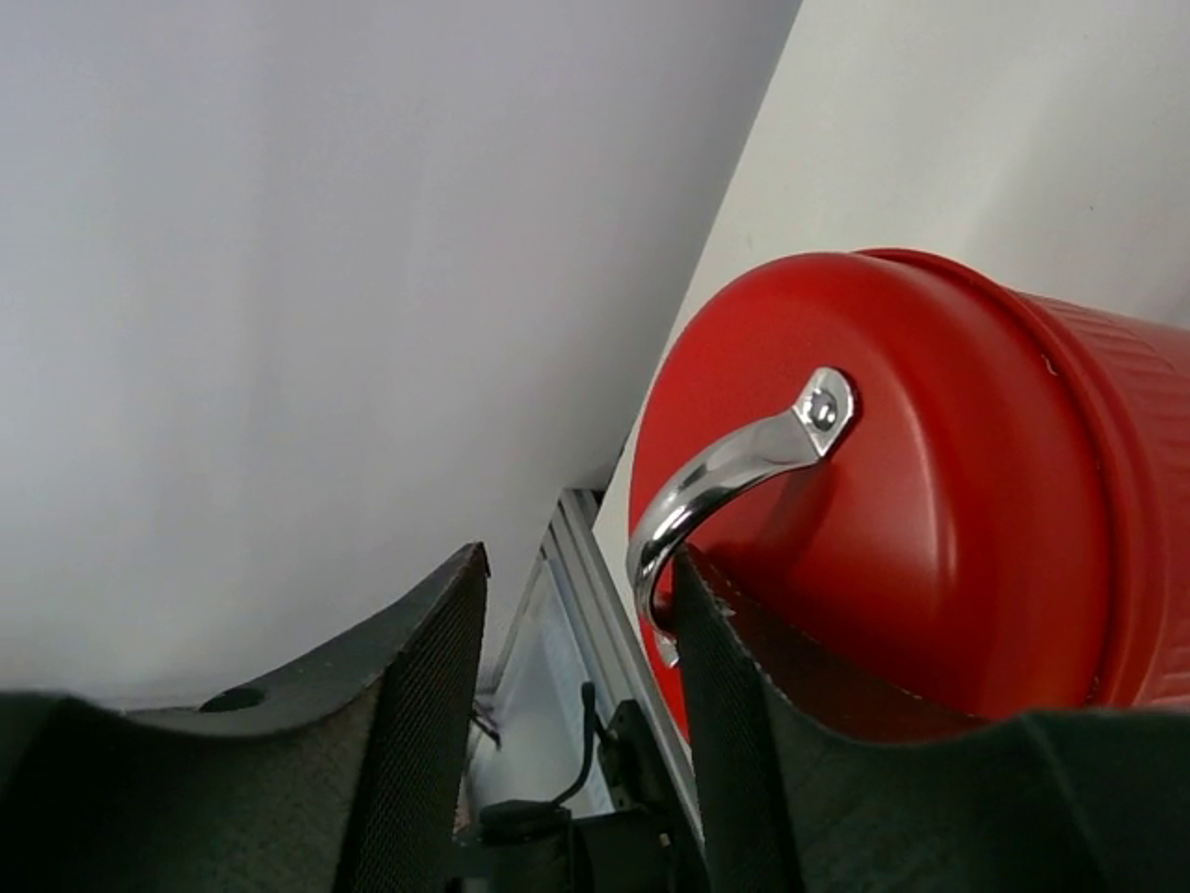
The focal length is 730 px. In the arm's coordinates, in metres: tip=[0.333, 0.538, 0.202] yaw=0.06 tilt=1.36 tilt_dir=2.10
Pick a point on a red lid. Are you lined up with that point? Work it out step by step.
Red lid: at (943, 557)
Where the gripper would land if lowered vertically: (1111, 565)
Gap right in the picture ~ 0.072 m, after correcting for the viewing angle (in raw pixels, the point is left of the landing spot)
Gap up in the picture ~ -0.003 m
Picture right, in the arm's axes = (cos(yaw), sin(yaw)) = (cos(0.06), sin(0.06)) = (0.998, 0.060)
Picture up, in the arm's axes = (-sin(yaw), cos(yaw)) = (-0.060, 0.998)
Move = gap right * picture right + gap up * picture up = 0.072 * (0.998, 0.060) + (-0.003) * (-0.060, 0.998) = (0.072, 0.001) m
Target = tip + move = (0.333, 0.538) + (0.072, 0.001) = (0.405, 0.539) m
Distance to move = sqrt(0.072**2 + 0.001**2) = 0.072 m
Lined up (within 0.02 m)? 0.072 >= 0.02, so no
